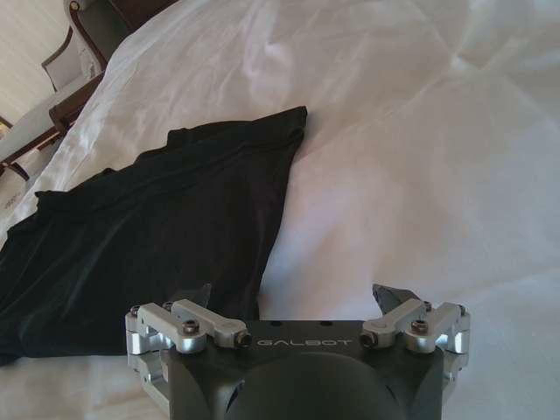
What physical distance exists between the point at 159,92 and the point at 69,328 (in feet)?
1.749

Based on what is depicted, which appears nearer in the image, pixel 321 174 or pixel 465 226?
pixel 465 226

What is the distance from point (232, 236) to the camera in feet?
1.065

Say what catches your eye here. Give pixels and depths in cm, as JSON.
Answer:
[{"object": "T-shirt", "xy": [150, 246], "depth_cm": 39.8}]

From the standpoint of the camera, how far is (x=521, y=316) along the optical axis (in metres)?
0.175

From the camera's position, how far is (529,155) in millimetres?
213

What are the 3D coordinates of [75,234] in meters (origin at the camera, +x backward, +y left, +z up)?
(-0.507, 0.298, -0.033)

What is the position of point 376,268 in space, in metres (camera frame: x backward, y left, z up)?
(-0.230, -0.068, -0.037)

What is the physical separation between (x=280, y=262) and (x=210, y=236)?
9.2 cm

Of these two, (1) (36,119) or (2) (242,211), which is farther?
(1) (36,119)

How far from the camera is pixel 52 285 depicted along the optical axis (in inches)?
17.83

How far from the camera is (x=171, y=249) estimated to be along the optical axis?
1.218 ft

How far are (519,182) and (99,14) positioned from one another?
330.7 centimetres

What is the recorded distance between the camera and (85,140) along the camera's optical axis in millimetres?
846

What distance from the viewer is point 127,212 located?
47.9cm

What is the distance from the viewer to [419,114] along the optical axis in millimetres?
284

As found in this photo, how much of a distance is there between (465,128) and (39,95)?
450.9 cm

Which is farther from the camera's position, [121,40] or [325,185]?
[121,40]
